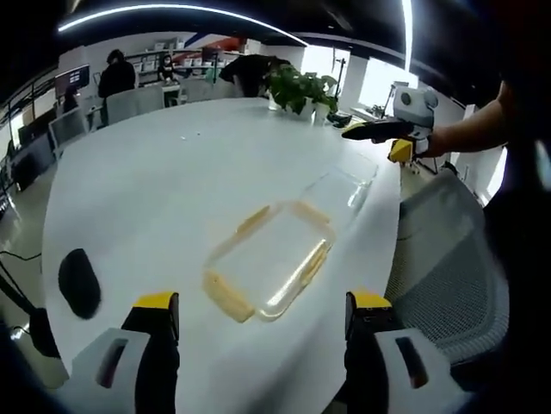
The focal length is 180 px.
Estimate the camera's range to the spot at (160, 305).
[a] 7.7 cm
[b] 4.1 cm
[c] 27.2 cm
[d] 14.5 cm
[a]
What's the additional depth of the spot at (375, 145) compared with the spot at (176, 203)?
[a] 110.0 cm
[b] 54.3 cm
[b]
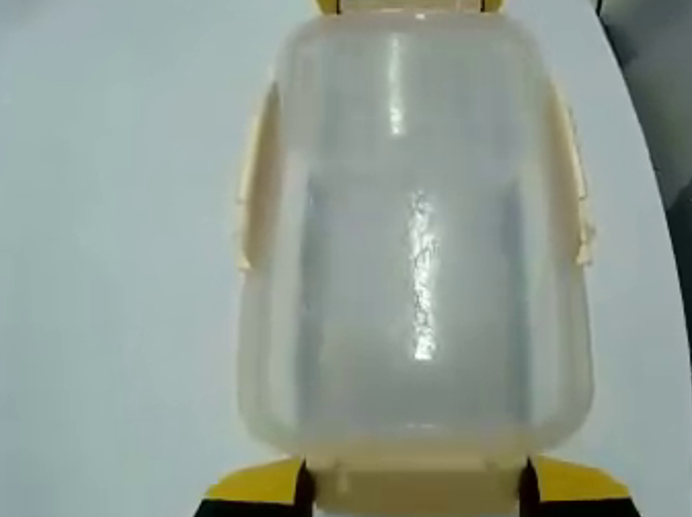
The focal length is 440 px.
Estimate the camera's range to the spot at (442, 405).
[a] 15.7 cm
[b] 9.7 cm
[a]
What's the additional depth of the spot at (126, 380) compared with the spot at (391, 286)?
[a] 6.1 cm
[b] 4.0 cm
[c] 2.7 cm
[d] 1.8 cm
[b]
